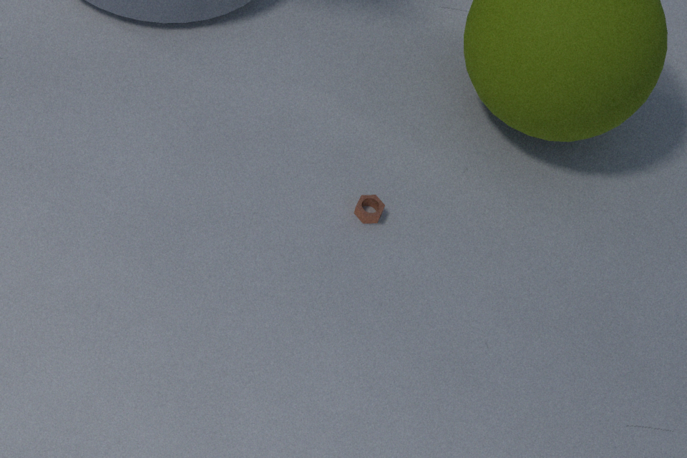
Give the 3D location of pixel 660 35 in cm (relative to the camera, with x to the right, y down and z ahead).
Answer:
(11.7, -7.1, 39.5)

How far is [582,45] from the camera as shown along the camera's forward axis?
38.0 centimetres

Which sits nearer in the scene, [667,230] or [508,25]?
[508,25]

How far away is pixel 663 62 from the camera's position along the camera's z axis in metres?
0.405

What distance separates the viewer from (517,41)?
387 mm

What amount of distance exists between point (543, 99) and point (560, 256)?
6.0cm

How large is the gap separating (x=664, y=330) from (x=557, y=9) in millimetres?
124

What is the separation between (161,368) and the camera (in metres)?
0.352

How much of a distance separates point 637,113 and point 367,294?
0.506 feet

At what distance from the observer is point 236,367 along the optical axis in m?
0.357

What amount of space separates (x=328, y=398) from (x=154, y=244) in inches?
3.26

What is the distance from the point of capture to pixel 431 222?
0.404 meters

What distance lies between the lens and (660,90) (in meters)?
0.463

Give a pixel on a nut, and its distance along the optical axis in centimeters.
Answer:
(370,202), 40.1 centimeters

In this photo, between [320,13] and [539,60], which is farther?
[320,13]

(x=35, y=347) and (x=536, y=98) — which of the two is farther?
(x=536, y=98)

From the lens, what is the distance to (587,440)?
14.32 inches

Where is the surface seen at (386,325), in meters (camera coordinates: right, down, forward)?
(0.015, 0.034, 0.375)
